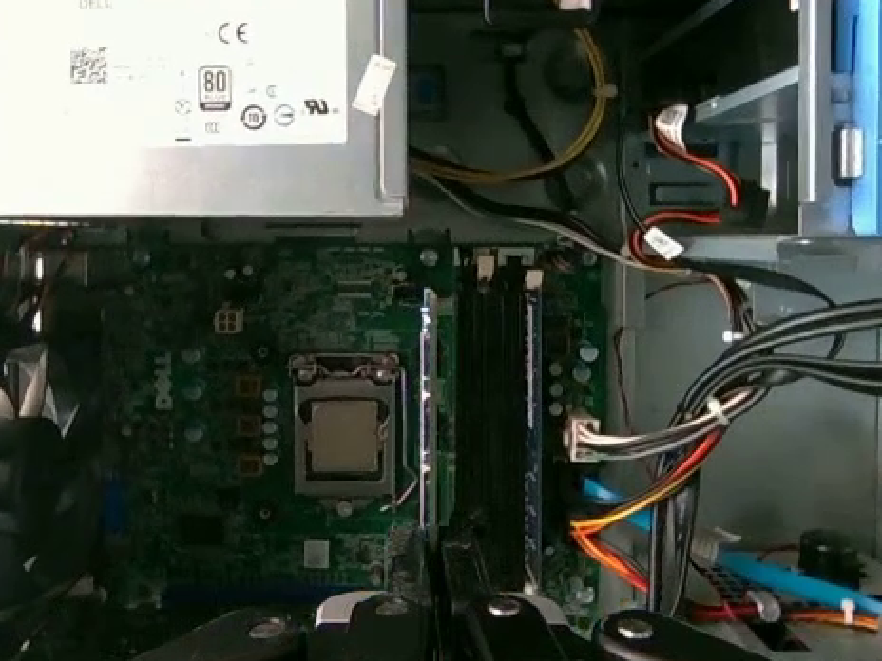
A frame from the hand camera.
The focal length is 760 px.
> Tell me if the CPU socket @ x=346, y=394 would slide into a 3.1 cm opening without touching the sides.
No
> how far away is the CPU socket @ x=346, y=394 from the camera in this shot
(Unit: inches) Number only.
13.5
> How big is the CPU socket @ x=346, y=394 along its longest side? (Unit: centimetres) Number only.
6.5
